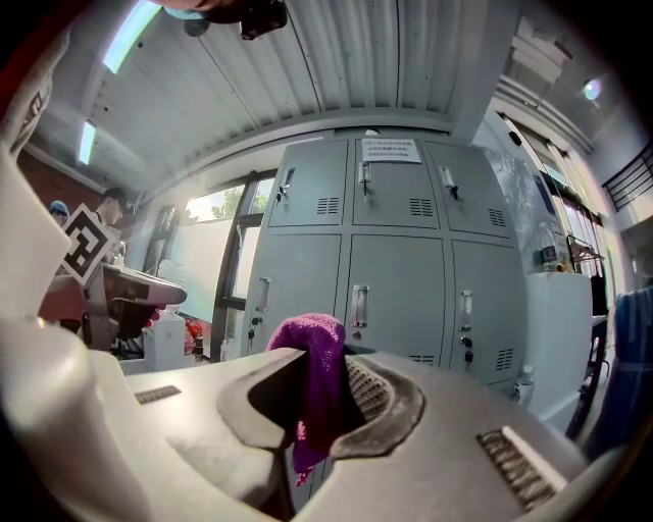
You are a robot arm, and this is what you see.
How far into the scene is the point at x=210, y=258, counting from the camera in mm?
I'd say 1548 mm.
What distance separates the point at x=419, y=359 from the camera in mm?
The point at x=419, y=359 sits about 317 mm away.
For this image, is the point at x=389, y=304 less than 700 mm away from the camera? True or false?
True.
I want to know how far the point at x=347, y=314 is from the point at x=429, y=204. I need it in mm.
It's about 412 mm.
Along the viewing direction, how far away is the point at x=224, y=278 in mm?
About 1338 mm from the camera.
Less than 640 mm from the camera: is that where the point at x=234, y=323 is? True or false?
False.
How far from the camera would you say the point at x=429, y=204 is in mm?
About 408 mm from the camera.
